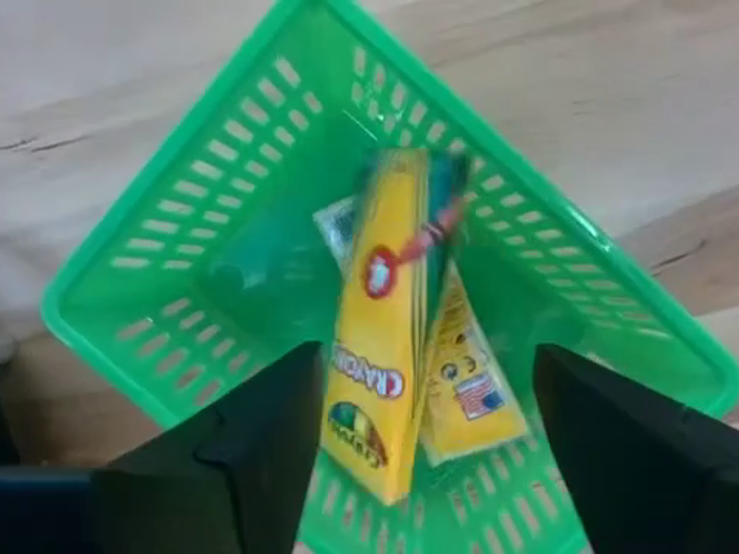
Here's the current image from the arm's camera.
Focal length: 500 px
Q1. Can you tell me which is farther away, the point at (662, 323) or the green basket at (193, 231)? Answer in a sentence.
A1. Comparing the green basket at (193, 231) and the point at (662, 323), the more distant object is the green basket at (193, 231).

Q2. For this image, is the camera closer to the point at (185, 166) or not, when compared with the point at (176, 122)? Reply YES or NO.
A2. YES

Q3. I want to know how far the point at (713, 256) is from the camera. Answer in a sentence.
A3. The camera is separated from the point at (713, 256) by 17.7 cm.

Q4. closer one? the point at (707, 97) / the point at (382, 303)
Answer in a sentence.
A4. Between the point at (707, 97) and the point at (382, 303), the one more in the foreground is the point at (382, 303).

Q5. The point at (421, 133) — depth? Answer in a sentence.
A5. In camera coordinates, the point at (421, 133) has a depth of 14.1 cm.

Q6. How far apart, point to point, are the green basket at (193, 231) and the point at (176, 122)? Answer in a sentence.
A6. The point at (176, 122) lies at a distance from the green basket at (193, 231) of about 4.7 cm.

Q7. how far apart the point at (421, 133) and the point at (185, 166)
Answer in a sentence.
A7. The distance separating the point at (421, 133) and the point at (185, 166) is roughly 6.4 cm.

